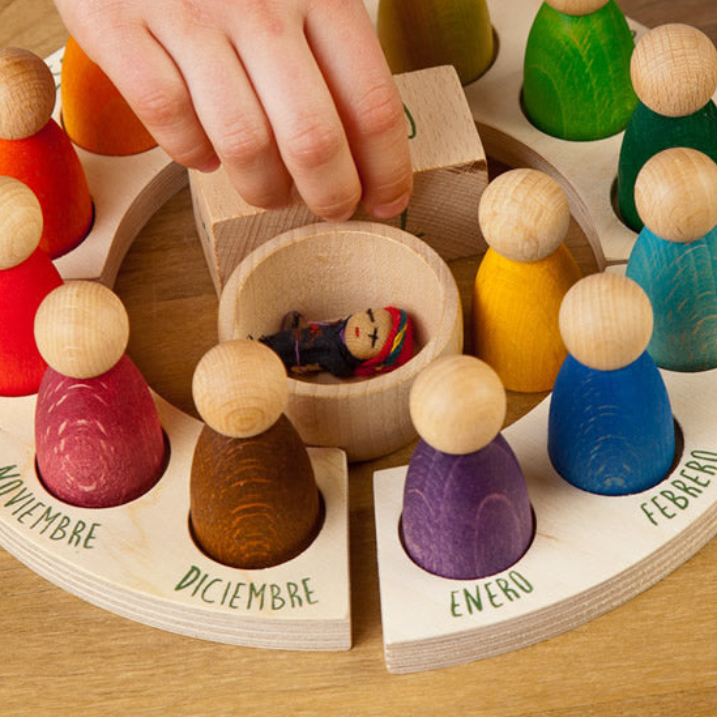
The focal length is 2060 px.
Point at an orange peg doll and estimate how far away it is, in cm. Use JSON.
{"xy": [29, 141], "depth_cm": 69.9}
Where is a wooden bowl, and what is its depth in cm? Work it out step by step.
Pixel: (334, 294)
Opposite edges: (303, 226), (402, 446)
Size in pixels = sqrt((402 - 303)^2 + (446 - 226)^2) = 241 px
True size ≈ 7.8 cm
Depth = focal length * true size / size in pixels = 2060 * 7.8 / 241 = 66.7 cm
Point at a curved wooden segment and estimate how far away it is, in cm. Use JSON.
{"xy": [127, 534], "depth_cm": 62.6}
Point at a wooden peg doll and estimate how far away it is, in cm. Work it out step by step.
Pixel: (248, 462)
Opposite edges: (235, 340), (261, 567)
Size in pixels = sqrt((261 - 235)^2 + (567 - 340)^2) = 228 px
True size ≈ 6.7 cm
Depth = focal length * true size / size in pixels = 2060 * 6.7 / 228 = 60.5 cm
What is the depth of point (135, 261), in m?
0.739
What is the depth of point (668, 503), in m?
0.628
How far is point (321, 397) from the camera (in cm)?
63.5
